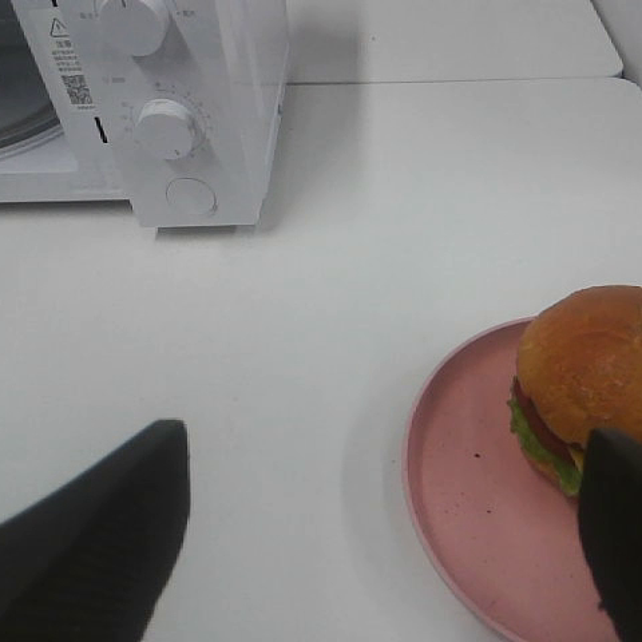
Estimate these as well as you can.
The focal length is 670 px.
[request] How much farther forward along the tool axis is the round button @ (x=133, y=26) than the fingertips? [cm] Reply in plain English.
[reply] The round button @ (x=133, y=26) lies ahead of the gripper tips, along the gripper axis, by 31.0 centimetres.
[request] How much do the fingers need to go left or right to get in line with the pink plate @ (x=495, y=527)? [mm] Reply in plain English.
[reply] Lining my fingers up with the pink plate @ (x=495, y=527) takes a sideways move of 58 millimetres to the right.
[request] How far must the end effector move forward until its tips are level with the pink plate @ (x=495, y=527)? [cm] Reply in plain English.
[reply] For the fingertips to be even with the pink plate @ (x=495, y=527), the arm must advance 18.2 centimetres.
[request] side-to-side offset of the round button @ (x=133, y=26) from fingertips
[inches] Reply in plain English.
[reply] The side offset from the fingertips to the round button @ (x=133, y=26) works out to 5.4 inches to the left.
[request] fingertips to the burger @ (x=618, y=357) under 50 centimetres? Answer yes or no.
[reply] Yes
